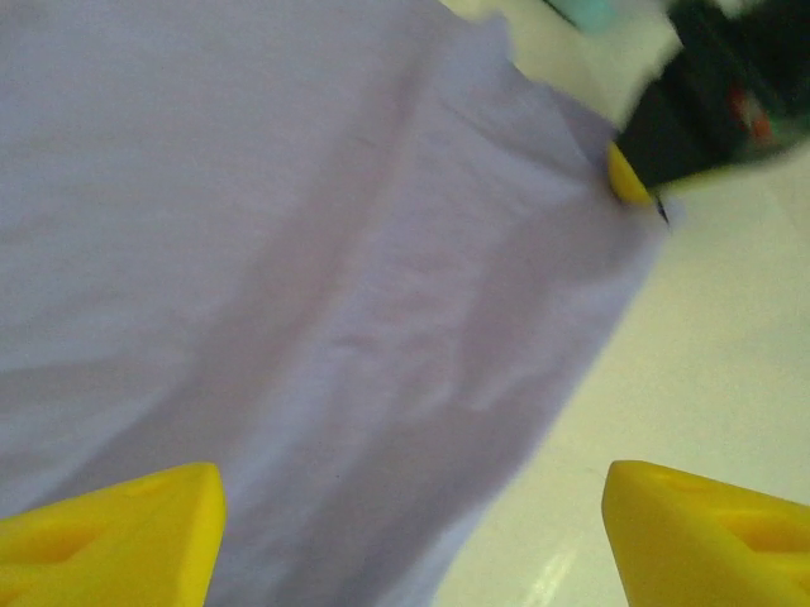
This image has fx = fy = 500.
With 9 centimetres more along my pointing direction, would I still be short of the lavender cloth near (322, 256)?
Yes.
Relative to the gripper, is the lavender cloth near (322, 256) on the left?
Yes.
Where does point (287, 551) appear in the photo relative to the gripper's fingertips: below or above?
Below.
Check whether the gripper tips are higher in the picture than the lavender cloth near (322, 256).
No.
